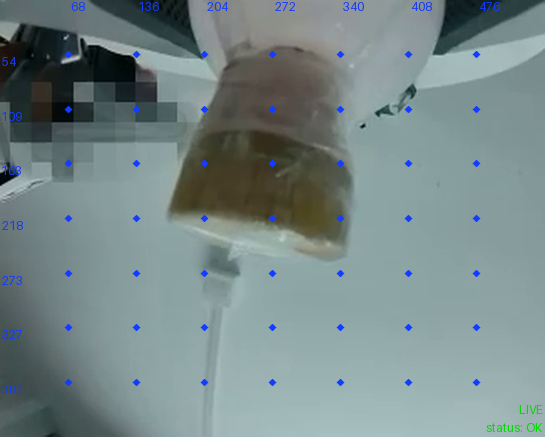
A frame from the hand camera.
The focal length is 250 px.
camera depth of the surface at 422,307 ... 566 millimeters
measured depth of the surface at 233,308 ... 704 millimeters
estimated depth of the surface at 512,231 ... 493 millimeters
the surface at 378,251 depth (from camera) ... 598 millimeters
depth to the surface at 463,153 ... 529 millimeters
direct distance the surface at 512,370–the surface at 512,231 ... 413 millimeters
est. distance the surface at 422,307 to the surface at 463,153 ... 421 millimeters
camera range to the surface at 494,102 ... 494 millimeters
